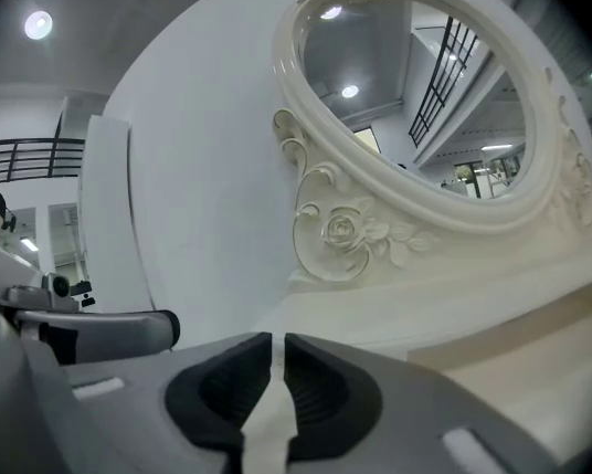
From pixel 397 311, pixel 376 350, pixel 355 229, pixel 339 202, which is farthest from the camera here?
pixel 339 202

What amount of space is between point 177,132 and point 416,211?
0.694m

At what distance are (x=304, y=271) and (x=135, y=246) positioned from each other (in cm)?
87.4

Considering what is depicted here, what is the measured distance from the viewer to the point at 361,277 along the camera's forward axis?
0.248 meters

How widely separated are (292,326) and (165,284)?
2.115 ft

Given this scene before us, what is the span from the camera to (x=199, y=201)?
41.8 centimetres

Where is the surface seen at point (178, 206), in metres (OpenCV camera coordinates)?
(-0.376, -0.107, 0.460)

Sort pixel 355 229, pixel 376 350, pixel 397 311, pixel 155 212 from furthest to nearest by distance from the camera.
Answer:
pixel 155 212
pixel 355 229
pixel 397 311
pixel 376 350

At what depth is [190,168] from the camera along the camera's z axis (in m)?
0.424

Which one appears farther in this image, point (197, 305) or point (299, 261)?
point (197, 305)

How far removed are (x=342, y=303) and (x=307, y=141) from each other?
0.835 feet

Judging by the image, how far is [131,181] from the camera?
24.20 inches

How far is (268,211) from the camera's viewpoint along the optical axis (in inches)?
13.45

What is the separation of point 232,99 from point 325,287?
0.495m

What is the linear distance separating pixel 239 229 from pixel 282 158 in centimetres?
18.4

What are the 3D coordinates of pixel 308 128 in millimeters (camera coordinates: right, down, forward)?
(23, -172, 243)

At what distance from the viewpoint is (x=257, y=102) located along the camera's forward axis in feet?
1.067

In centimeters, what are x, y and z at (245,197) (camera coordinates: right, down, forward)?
(-11.2, -9.1, 36.1)

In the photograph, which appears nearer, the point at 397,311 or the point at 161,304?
the point at 397,311

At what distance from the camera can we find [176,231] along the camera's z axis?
47.5cm

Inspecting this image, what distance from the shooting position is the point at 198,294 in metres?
0.460

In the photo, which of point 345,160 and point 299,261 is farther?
point 299,261

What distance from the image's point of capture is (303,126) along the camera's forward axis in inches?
9.74
